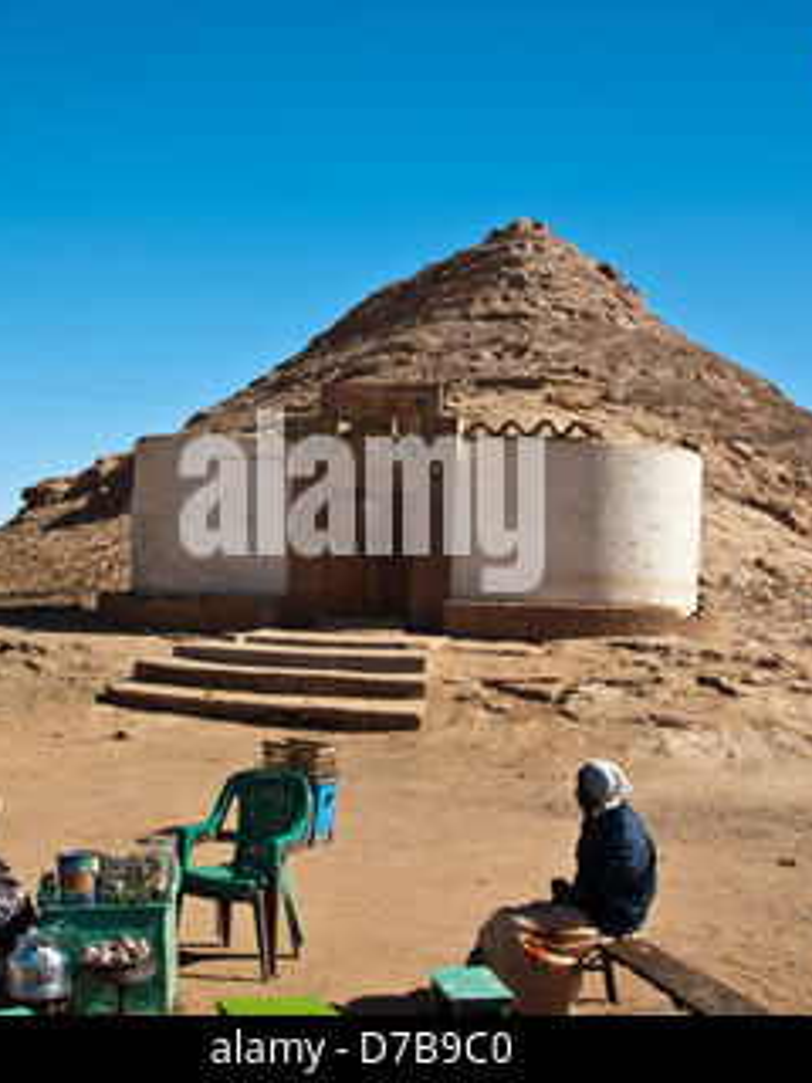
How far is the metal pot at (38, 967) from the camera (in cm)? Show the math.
Edge pixels: (38, 930), (38, 1003)
Actual span ≈ 26.0 cm
Apparent span = 1003 - 930 = 73 px
Focal length ≈ 1230 px
Distance from the camera = focal length · actual span / apparent span = 1230 · 26.0 / 73 = 438.1 cm
